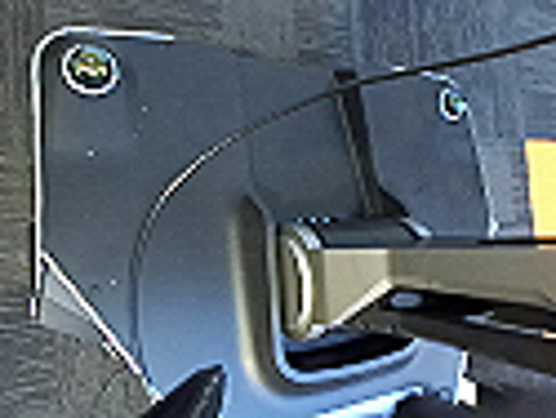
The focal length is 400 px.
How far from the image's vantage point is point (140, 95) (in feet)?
1.463

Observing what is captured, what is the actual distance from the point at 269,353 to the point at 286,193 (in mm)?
206

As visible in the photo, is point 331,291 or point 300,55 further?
point 300,55

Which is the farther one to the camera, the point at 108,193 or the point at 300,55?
the point at 300,55

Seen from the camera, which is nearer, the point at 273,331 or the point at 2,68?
the point at 273,331

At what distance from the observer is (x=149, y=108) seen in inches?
17.62

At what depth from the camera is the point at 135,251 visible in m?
0.407

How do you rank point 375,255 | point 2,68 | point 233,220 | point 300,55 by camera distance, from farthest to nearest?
1. point 300,55
2. point 2,68
3. point 233,220
4. point 375,255

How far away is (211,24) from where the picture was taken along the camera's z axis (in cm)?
78.6

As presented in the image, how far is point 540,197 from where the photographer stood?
1.155m

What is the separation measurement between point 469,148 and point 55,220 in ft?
2.024

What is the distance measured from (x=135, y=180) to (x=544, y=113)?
1.257m

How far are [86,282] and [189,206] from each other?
12.8 centimetres

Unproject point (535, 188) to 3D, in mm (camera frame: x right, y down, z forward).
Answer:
(742, -57, 1150)

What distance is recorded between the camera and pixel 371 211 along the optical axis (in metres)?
0.570

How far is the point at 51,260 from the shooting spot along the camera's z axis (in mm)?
373

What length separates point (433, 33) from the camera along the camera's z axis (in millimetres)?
1038

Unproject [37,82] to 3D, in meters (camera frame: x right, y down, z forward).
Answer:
(-0.243, -0.128, 0.404)

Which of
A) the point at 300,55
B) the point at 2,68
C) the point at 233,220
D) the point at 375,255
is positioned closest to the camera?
the point at 375,255

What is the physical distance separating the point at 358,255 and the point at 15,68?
2.055 feet

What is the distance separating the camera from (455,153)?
655 millimetres

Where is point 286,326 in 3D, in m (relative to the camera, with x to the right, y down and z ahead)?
(0.010, 0.127, 0.424)

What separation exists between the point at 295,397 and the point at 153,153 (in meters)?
0.314
